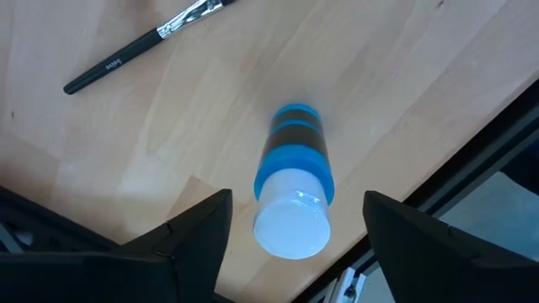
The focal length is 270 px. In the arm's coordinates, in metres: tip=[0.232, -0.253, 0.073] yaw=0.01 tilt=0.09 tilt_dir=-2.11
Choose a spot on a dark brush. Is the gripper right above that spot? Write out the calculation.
Dark brush: at (144, 45)
Spot straight below the gripper: (297, 201)
Gap right in the image ≈ -0.090 m
Gap up in the image ≈ 0.057 m
Image right, in the arm's axes = (cos(yaw), sin(yaw)) = (cos(0.01), sin(0.01)) = (1.000, 0.010)
Image up, in the arm's axes = (-sin(yaw), cos(yaw)) = (-0.010, 1.000)
Move = gap right × image right + gap up × image up = -0.090 × (1.000, 0.010) + 0.057 × (-0.010, 1.000) = (-0.091, 0.056) m
Goal = tip + move = (0.232, -0.253) + (-0.091, 0.056) = (0.141, -0.197) m
Length of the move = √((-0.091)² + 0.056²) = 0.107 m
Lined up (within 0.02 m)? 0.107 ≥ 0.02, so no
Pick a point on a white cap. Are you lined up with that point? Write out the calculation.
White cap: at (293, 191)
Spot straight below the gripper: (297, 201)
Gap right in the image ≈ -0.003 m
Gap up in the image ≈ 0.014 m
Image right, in the arm's axes = (cos(yaw), sin(yaw)) = (cos(0.01), sin(0.01)) = (1.000, 0.010)
Image up, in the arm's axes = (-sin(yaw), cos(yaw)) = (-0.010, 1.000)
Move = gap right × image right + gap up × image up = -0.003 × (1.000, 0.010) + 0.014 × (-0.010, 1.000) = (-0.003, 0.014) m
Goal = tip + move = (0.232, -0.253) + (-0.003, 0.014) = (0.229, -0.239) m
Length of the move = √((-0.003)² + 0.014²) = 0.014 m
Lined up (within 0.02 m)? 0.014 < 0.02, so yes
